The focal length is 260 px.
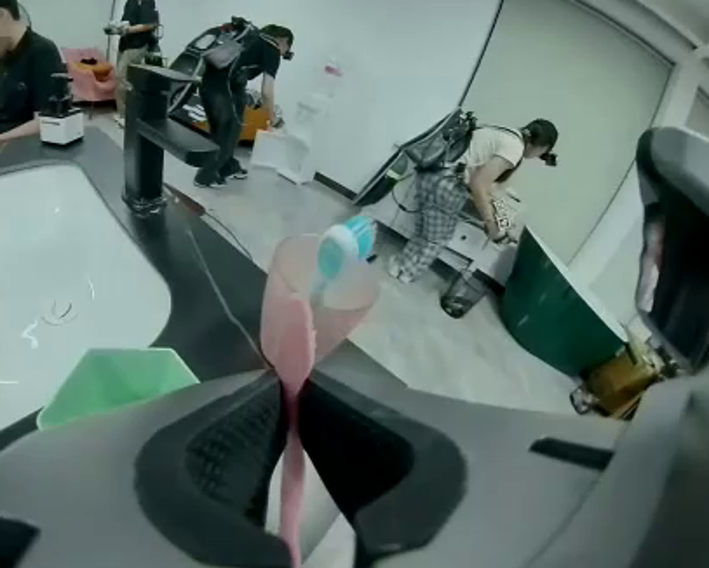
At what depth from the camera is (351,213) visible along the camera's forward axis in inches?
93.95

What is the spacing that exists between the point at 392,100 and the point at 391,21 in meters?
0.744

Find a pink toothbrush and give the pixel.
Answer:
[290,453]

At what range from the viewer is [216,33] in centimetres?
102.5

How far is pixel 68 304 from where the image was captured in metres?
0.164

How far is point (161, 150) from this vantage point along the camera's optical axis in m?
0.238

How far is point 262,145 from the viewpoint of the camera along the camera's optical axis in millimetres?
2177

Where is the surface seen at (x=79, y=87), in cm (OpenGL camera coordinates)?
(-301.5, 218.1, -140.6)

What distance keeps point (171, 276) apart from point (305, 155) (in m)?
2.369

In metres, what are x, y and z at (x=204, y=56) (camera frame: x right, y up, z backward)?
(-0.794, 1.298, -0.992)

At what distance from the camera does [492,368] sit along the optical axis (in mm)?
1656

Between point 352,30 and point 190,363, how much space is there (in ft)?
9.580

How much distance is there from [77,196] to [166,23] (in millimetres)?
4594

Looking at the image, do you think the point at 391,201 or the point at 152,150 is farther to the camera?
the point at 391,201

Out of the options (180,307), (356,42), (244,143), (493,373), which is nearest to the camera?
(180,307)

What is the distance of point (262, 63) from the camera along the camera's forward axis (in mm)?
1279

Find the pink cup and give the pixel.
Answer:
(321,304)

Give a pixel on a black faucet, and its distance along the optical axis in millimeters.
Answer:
(143, 138), 206 millimeters

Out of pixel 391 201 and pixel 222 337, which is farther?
pixel 391 201

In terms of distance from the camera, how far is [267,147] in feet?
7.231
